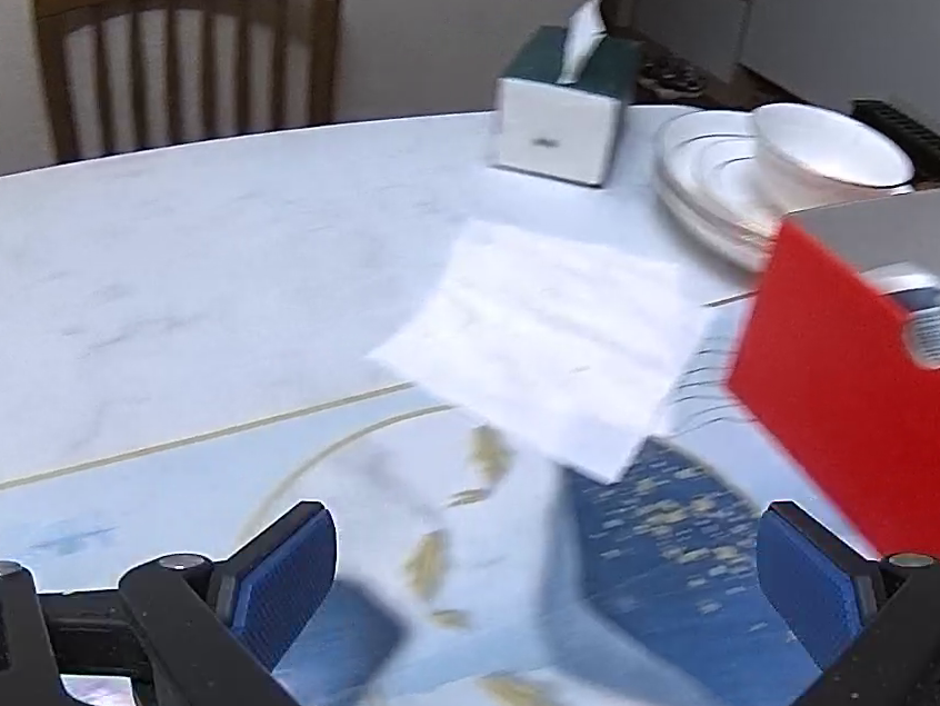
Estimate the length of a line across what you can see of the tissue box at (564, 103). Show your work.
Physical span: about 9.1 cm
Edges: (498, 89), (622, 116)
Span in pixels = sqrt((622 - 498)^2 + (116 - 89)^2) = 127 px
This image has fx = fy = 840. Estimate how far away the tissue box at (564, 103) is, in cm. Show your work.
Distance from the camera = focal length * physical span / span in pixels = 840 * 9.1 / 127 = 60.2 cm
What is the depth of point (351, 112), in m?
1.336
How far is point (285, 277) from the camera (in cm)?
47.4
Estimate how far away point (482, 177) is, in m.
0.604
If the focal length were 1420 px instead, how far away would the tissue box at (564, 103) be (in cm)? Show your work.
Distance from the camera = focal length * physical span / span in pixels = 1420 * 9.1 / 127 = 101.7 cm
